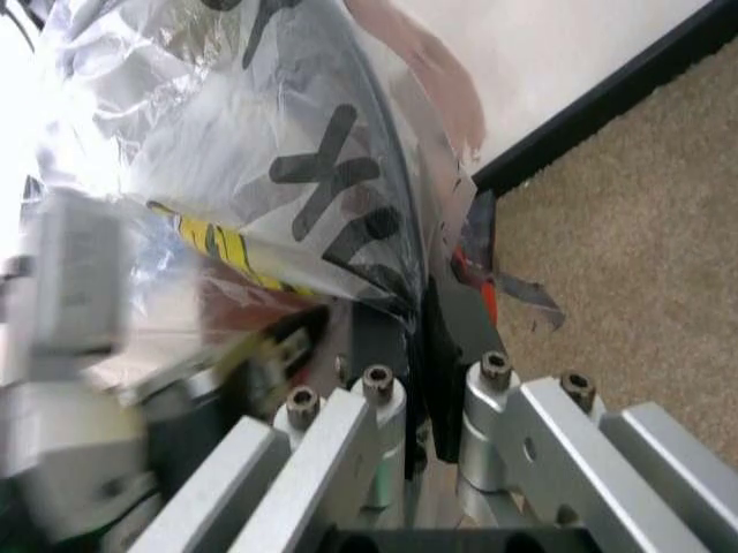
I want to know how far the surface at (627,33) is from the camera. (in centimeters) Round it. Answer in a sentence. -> The surface at (627,33) has a depth from the camera of 36 centimeters.
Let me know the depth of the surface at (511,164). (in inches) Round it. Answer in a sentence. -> The distance between the lens and the surface at (511,164) is 18 inches.
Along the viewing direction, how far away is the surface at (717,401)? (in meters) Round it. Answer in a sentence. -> The camera sees the surface at (717,401) at a depth of 0.32 meters.
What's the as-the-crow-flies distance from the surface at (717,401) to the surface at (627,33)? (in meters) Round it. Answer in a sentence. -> In the real scene, the surface at (717,401) and the surface at (627,33) are separated by 0.27 meters, point to point.
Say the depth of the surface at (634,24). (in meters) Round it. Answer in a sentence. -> The z-distance from the camera to the surface at (634,24) is 0.36 meters.
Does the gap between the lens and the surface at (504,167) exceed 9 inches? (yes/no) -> yes
